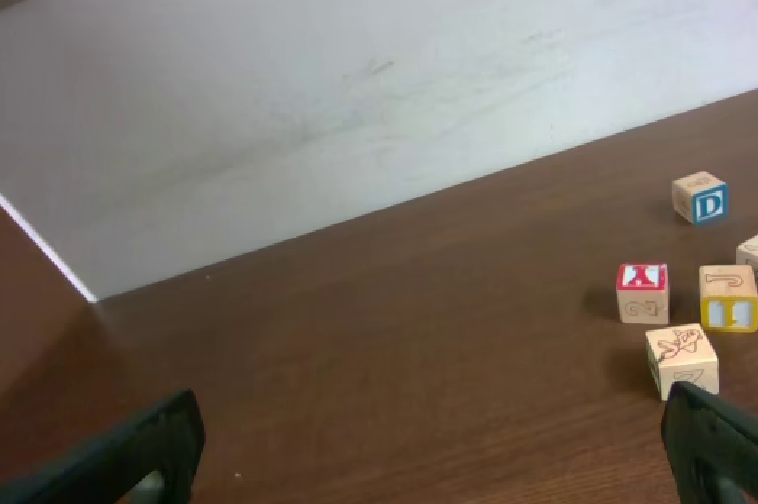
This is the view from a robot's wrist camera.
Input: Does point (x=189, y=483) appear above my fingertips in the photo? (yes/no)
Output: No.
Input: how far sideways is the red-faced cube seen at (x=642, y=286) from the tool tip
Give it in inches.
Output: Should be 5.4 in to the right.
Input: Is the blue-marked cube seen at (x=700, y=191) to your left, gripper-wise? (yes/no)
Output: no
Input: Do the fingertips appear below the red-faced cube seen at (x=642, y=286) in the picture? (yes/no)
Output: Yes.
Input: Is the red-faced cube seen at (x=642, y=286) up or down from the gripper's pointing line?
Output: For pointing at the red-faced cube seen at (x=642, y=286), the required vertical shift in the gripper's own frame is down.
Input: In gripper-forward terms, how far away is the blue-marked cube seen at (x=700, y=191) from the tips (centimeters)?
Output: About 29.4 cm along the axis.
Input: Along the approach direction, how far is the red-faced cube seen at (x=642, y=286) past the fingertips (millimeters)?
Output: Estimated 200 mm.
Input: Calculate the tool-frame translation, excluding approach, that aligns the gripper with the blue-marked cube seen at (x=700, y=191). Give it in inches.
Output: Shift 8.5 in to the right and 2.3 in down.
